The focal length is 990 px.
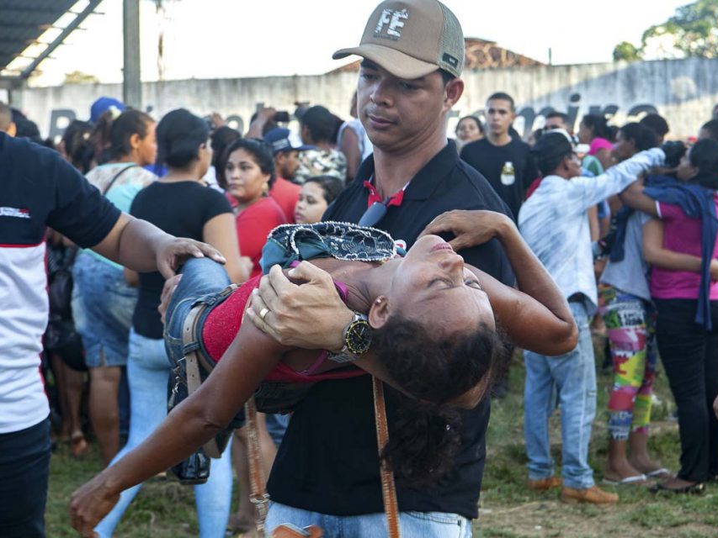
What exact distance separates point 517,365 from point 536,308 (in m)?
7.22

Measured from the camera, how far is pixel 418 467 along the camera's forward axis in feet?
7.30

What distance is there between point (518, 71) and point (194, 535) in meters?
13.9

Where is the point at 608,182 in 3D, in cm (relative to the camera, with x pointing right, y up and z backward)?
(152, 52, -595)

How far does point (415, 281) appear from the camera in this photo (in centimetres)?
206

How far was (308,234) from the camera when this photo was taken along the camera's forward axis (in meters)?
2.27

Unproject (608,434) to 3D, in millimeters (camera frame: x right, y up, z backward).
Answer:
(1674, -1108, -6569)

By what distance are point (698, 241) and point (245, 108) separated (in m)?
13.3

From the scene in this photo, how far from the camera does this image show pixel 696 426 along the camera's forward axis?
611 centimetres

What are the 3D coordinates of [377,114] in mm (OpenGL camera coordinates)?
(49, 411, -2623)

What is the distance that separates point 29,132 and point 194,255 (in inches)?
210

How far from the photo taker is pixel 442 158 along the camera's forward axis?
2594 millimetres

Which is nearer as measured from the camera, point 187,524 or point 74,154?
point 187,524

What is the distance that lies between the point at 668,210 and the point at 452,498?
4242 mm

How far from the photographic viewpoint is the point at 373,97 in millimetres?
2656

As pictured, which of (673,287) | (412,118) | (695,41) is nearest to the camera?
(412,118)

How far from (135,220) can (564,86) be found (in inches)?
606

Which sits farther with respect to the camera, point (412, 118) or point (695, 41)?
point (695, 41)

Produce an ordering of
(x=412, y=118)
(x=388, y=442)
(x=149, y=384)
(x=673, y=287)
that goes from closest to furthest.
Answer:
(x=388, y=442) < (x=412, y=118) < (x=149, y=384) < (x=673, y=287)

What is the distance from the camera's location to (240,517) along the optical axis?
554 centimetres

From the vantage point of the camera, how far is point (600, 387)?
877cm

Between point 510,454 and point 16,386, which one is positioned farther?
point 510,454

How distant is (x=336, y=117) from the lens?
911 centimetres
